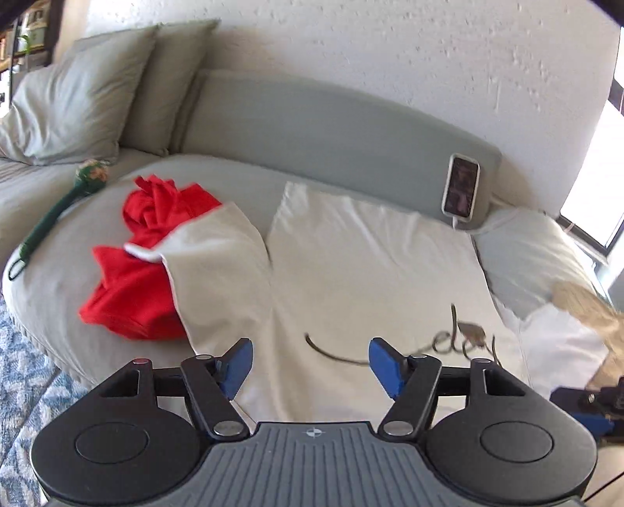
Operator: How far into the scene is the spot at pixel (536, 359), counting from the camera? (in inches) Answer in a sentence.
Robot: Relative to the camera, the spot at pixel (536, 359) sits at a depth of 12.1 inches.
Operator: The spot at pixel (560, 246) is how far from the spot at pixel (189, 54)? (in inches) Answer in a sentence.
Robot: distance from the spot at pixel (189, 54) to the spot at pixel (560, 246) is roughly 44.6 inches
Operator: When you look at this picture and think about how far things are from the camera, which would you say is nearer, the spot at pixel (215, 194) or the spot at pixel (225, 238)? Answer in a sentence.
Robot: The nearer to the camera, of the spot at pixel (215, 194) and the spot at pixel (225, 238), is the spot at pixel (225, 238).
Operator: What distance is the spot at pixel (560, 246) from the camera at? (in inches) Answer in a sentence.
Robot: As far as I can tell, the spot at pixel (560, 246) is 20.5 inches from the camera.
